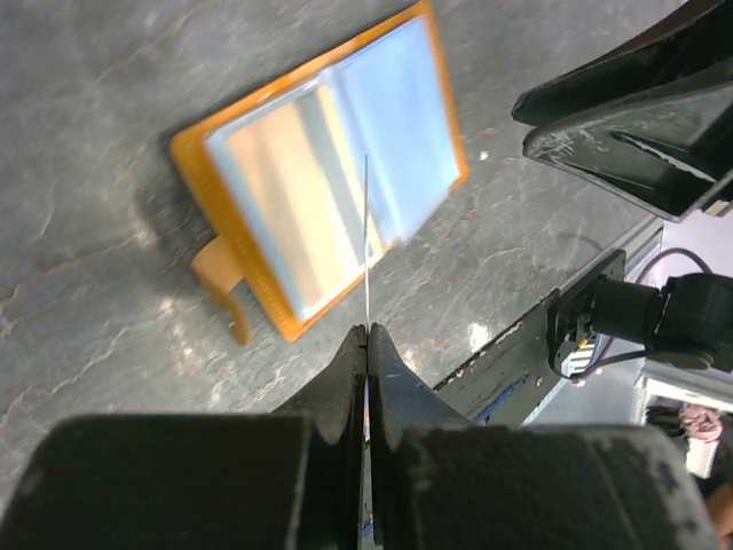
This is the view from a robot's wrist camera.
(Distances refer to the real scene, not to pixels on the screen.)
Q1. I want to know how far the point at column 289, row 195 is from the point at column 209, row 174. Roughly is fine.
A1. 4 cm

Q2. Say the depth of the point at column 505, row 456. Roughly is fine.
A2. 3 cm

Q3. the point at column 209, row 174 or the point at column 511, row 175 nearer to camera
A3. the point at column 209, row 174

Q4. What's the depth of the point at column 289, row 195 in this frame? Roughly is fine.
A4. 19 cm

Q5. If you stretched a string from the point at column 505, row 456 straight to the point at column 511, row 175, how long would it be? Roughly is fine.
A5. 33 cm

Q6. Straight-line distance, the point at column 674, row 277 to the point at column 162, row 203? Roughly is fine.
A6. 48 cm

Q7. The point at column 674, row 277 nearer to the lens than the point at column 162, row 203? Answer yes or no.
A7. no

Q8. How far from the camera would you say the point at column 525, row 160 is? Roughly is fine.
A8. 35 cm

